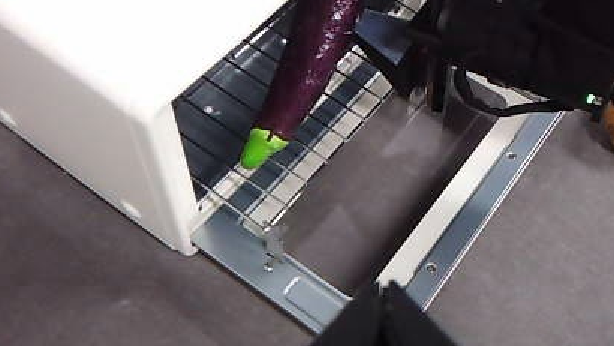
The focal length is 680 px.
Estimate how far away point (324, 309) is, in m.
0.457
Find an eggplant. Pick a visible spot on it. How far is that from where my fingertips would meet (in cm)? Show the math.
Where the fingertips would meet: pixel (386, 330), depth ≈ 12.3 cm
Eggplant: pixel (328, 5), depth ≈ 46.4 cm
Forward = object depth − fingertip depth = 46.4 − 12.3 = 34.1 cm
Right of the fingertips ≈ -3.7 cm
Down from the fingertips ≈ -14.0 cm
Straight-line distance = √(forward² + right² + down²) = √(34.1² + (-3.7)² + (-14.0)²) = 37.0 cm
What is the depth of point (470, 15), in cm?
42.0
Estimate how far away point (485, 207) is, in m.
0.506
